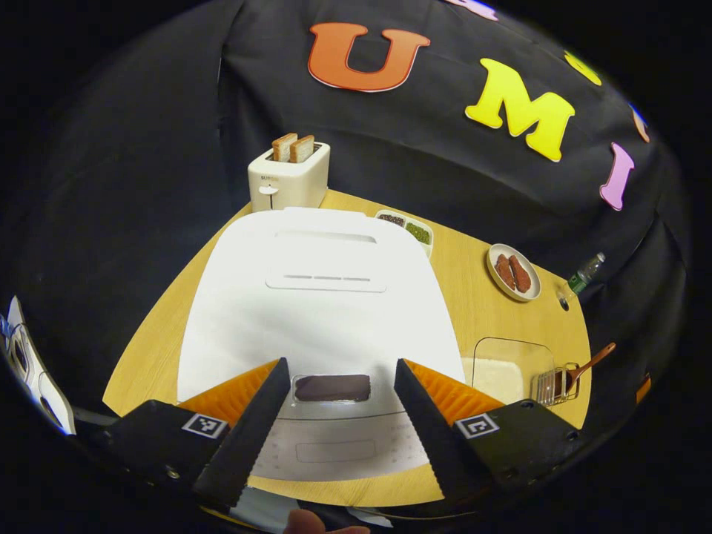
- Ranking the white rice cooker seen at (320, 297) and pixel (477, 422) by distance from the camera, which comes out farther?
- My answer is the white rice cooker seen at (320, 297).
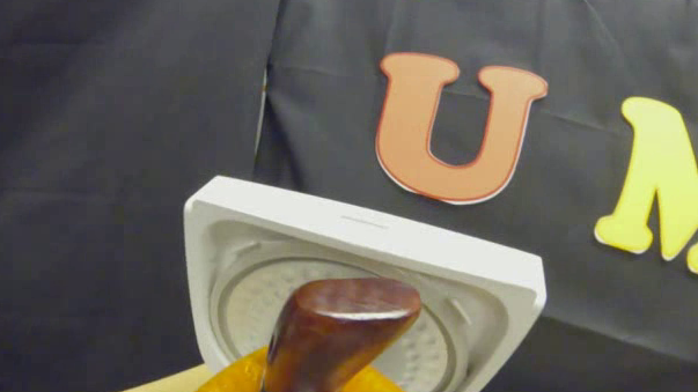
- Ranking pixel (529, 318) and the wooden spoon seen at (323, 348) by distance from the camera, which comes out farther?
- My answer is pixel (529, 318).
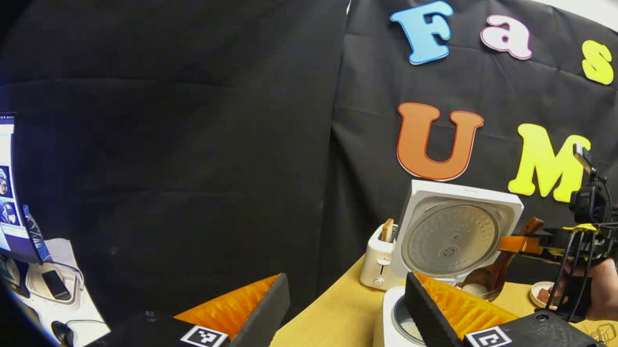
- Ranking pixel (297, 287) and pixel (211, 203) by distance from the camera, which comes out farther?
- My answer is pixel (297, 287).
